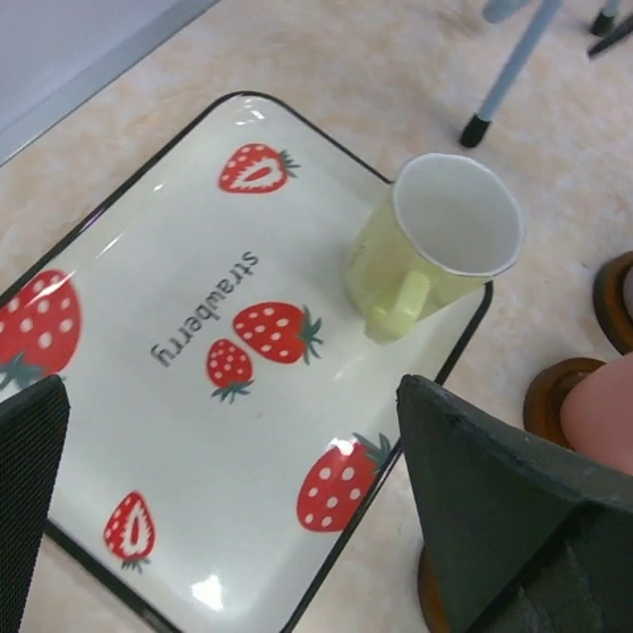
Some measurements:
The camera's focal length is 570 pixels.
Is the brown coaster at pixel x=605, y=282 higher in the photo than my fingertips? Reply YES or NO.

YES.

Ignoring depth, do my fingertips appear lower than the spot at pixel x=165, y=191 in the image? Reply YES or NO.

YES.

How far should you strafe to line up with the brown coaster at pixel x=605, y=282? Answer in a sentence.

Laterally, the brown coaster at pixel x=605, y=282 lies away from the gripper tips by 307 mm right.

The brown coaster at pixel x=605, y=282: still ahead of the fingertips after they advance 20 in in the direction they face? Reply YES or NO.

NO.

